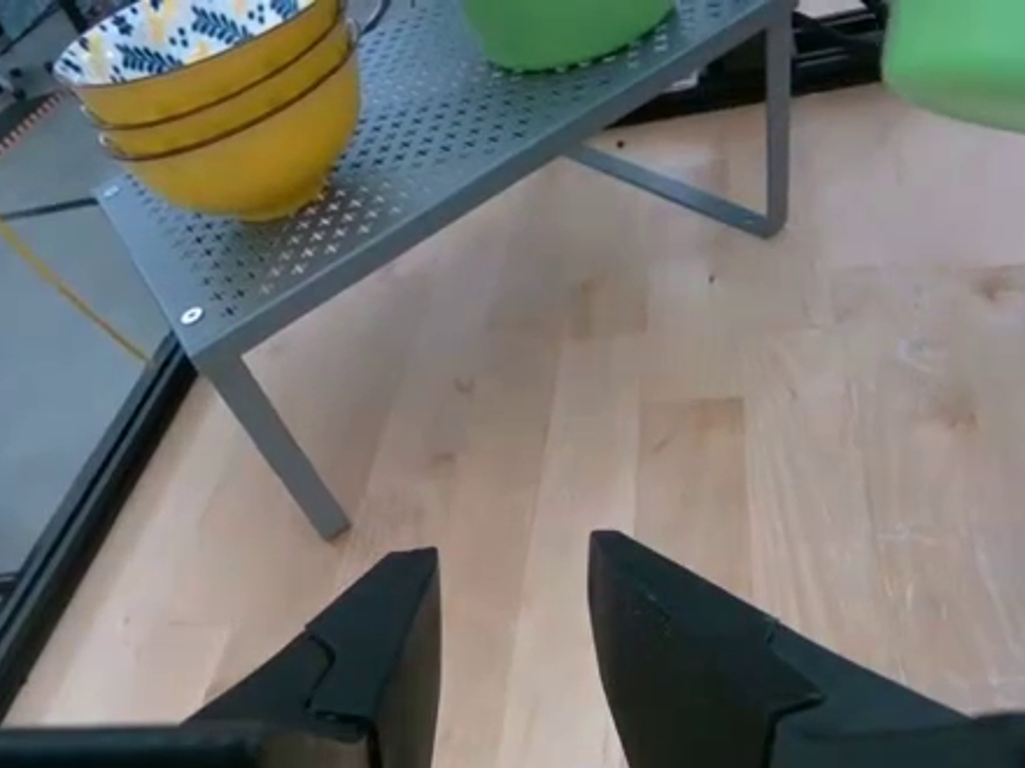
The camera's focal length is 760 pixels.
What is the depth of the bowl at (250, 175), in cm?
30.9
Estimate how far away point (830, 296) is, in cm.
38.3
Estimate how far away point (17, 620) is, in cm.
40.0
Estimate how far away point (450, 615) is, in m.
0.33
